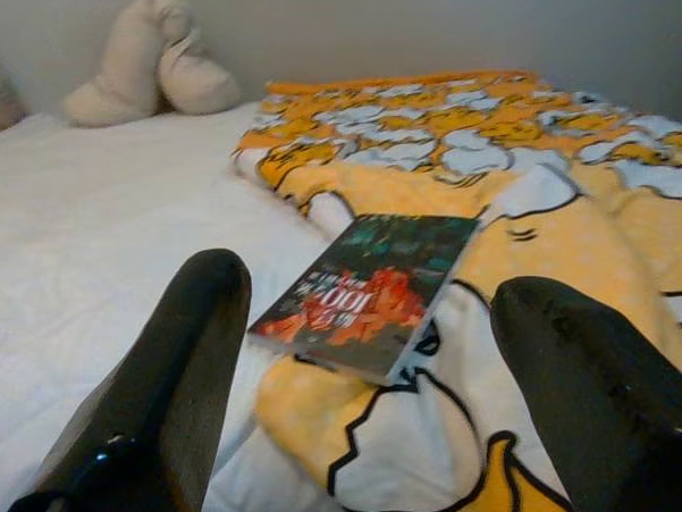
Tell me how far into the scene the book at (368, 288) sits, measured from the camera. Measure in metres. Number only.
0.390
Estimate the true distance between the book at (368, 288) and point (258, 495). Measure in metres. Number only.
0.174
What's the distance to point (479, 504) from the camera position in metres? Number only.
0.275
Which lies at a shorter distance from the camera: point (436, 204) or point (477, 401)?
point (477, 401)
distance from camera to point (586, 270) in metres? Number only.
0.342
Tell me the distance from the viewpoint to point (302, 466). Measure in metres. Number only.
0.307
point (258, 495) further from lens than point (611, 147)
Write 1 for yes and 0 for no.
0
I want to know how far point (479, 504) is from point (611, 147). Measure in metres. Number only.
0.597
